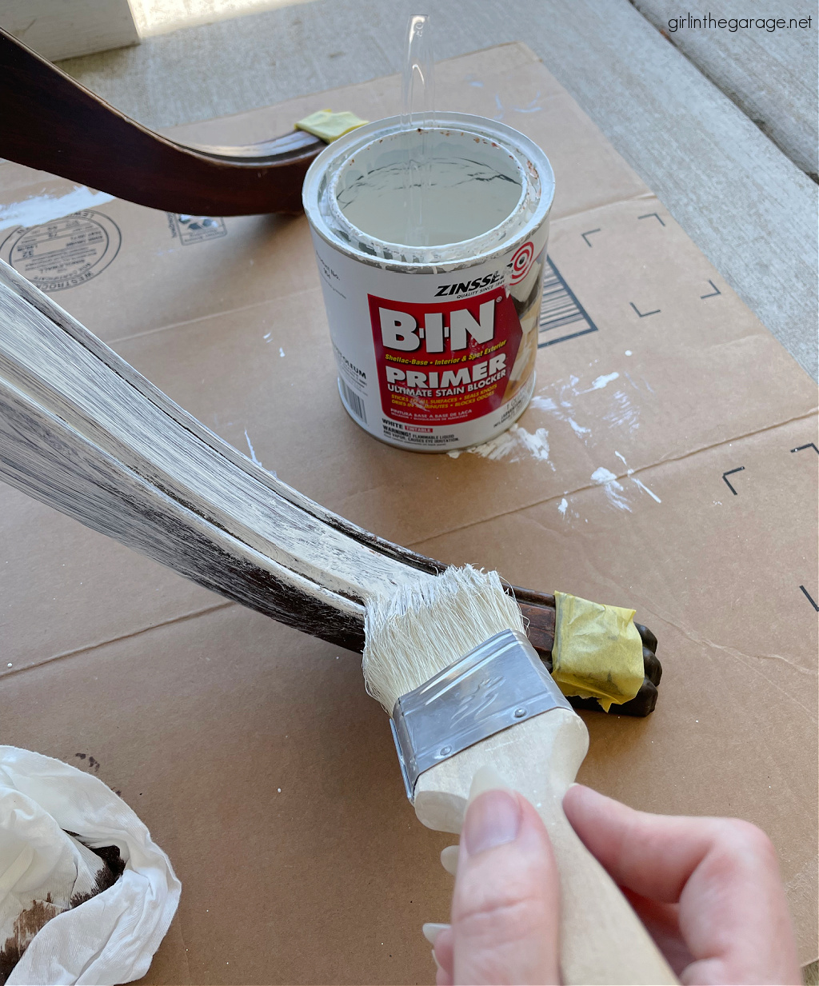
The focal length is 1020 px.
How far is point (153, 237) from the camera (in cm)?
61.8
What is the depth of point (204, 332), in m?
0.568
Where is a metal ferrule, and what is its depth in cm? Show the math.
Pixel: (471, 703)
Edge pixels: (397, 750), (540, 660)
Size in the image = sqrt((540 - 397)**2 + (750 - 660)**2) = 169 px
Actual size ~ 5.5 cm
Distance from the camera = focal length * actual size / size in the image = 1020 * 5.5 / 169 = 33.2 cm
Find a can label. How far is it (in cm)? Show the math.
Pixel: (434, 344)
Edge pixels: (336, 350), (535, 338)
Size in the image = sqrt((535 - 336)**2 + (350 - 338)**2) = 199 px
Actual size ~ 8.6 cm
Distance from the camera = focal length * actual size / size in the image = 1020 * 8.6 / 199 = 44.1 cm
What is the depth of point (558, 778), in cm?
31.4
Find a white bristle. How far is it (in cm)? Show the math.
Pixel: (431, 628)
Edge pixels: (364, 669), (501, 584)
Size in the image = sqrt((501 - 364)**2 + (669 - 584)**2) = 161 px
Actual size ~ 5.7 cm
Distance from the camera = focal length * actual size / size in the image = 1020 * 5.7 / 161 = 36.1 cm
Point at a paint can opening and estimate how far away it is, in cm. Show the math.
Pixel: (429, 193)
Edge pixels: (329, 200), (529, 185)
Size in the image = sqrt((529 - 329)**2 + (200 - 185)**2) = 201 px
Actual size ~ 9.2 cm
Distance from the camera = focal length * actual size / size in the image = 1020 * 9.2 / 201 = 46.7 cm
